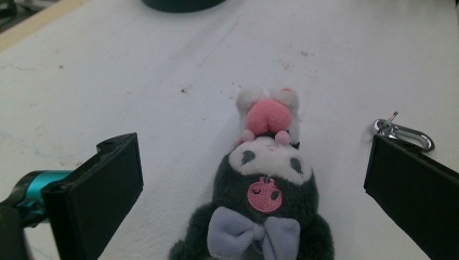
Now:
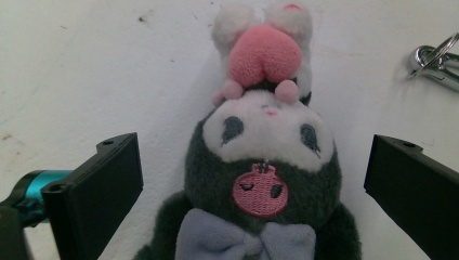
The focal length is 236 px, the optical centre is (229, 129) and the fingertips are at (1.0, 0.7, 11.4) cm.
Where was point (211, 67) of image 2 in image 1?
[231, 125]
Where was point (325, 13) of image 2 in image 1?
[312, 94]
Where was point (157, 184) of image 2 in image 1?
[186, 205]
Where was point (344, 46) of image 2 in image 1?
[325, 116]
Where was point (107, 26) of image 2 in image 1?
[159, 94]
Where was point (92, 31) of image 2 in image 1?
[148, 96]
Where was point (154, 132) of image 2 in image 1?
[187, 167]
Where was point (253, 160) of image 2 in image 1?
[261, 174]
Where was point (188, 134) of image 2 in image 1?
[212, 170]
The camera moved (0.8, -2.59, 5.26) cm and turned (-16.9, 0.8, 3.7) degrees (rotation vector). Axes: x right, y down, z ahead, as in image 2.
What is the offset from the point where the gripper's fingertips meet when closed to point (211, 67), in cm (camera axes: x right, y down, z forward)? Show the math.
Same point in image 1: (231, 125)
Lens distortion: small
Corrected for the turn = (231, 125) rotated by (16.9, -0.8, -3.7) degrees = (225, 53)
Shift in x = 225 - 211 = 14 px
Pixels from centre = 225 - 229 = -4 px
Depth = (focal length * move right - pixels from centre * move ahead) / shift = (236 * 0.8 - (-4) * 5.26) / 14 = (188.8 - (-21.04)) / 14 = 209.84 / 14 = 15.0 cm
Right of the camera = (x - centre x) * depth / focal length = (211 - 229) * 15.0 / 236 = -1.1 cm
Down from the camera = (y - centre y) * depth / focal length = (67 - 129) * 15.0 / 236 = -3.9 cm
Offset = (right, down, depth) - fingertips = (-1.1, -3.9, 15.0) - (1.0, 0.7, 11.4) = (-2.1, -4.6, 3.6) cm
Would closing now pinch that exact spot? no
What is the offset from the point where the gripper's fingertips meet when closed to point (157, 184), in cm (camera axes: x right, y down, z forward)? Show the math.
Same point in image 1: (186, 205)
Lens distortion: small
Corrected for the turn = (186, 205) rotated by (16.9, -0.8, -3.7) degrees = (187, 136)
Shift in y = 136 - 184 = -48 px
Pixels from centre = 136 - 129 = 7 px
Depth = (focal length * move down - pixels from centre * move ahead) / shift = (236 * (-2.59) - 7 * 5.26) / (-48) = (-611.24 - 36.82) / (-48) = -648.06 / (-48) = 13.5 cm
Right of the camera = (x - centre x) * depth / focal length = (157 - 229) * 13.5 / 236 = -4.1 cm
Down from the camera = (y - centre y) * depth / focal length = (184 - 129) * 13.5 / 236 = 3.1 cm
Offset = (right, down, depth) - fingertips = (-4.1, 3.1, 13.5) - (1.0, 0.7, 11.4) = (-5.1, 2.4, 2.1) cm
Would closing now pinch that exact spot? no
